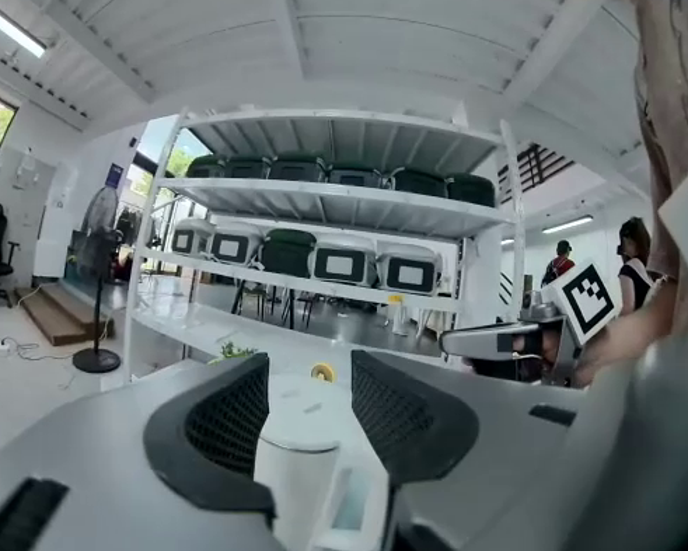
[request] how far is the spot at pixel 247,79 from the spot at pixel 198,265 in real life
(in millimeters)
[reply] 1915 mm
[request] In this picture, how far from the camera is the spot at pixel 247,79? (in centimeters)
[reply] Maybe 137 cm.
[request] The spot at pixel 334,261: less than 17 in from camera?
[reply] No
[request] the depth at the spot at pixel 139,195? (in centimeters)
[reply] That's 307 cm.
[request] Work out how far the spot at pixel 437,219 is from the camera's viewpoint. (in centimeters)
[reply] I'd say 106 cm.
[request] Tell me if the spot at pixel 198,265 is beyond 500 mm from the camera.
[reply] Yes
